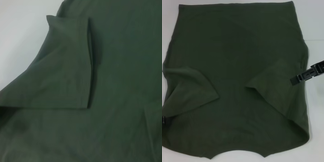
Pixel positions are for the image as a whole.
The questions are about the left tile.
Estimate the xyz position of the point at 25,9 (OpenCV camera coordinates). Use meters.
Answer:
(-0.121, -0.157, 0.641)

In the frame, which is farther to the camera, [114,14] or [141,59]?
[114,14]

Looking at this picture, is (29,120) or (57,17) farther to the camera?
(57,17)

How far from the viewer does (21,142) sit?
1.483 feet

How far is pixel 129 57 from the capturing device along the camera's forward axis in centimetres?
40.9

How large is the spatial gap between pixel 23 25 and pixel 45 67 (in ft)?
0.534

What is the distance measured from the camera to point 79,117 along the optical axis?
41.0cm

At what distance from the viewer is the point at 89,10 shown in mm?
513

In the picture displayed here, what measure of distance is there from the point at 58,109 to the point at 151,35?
181mm

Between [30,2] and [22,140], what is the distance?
330 millimetres

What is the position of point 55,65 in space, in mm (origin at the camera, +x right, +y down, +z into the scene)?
(-45, -27, 490)

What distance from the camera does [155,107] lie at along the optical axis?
347 mm

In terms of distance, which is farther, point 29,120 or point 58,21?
point 58,21

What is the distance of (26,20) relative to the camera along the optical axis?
2.029 ft

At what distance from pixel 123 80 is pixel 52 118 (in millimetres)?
128

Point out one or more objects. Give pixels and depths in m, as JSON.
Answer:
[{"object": "folded sleeve", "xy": [59, 72], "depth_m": 0.477}]

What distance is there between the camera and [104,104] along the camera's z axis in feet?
1.294

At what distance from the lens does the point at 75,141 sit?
1.293ft
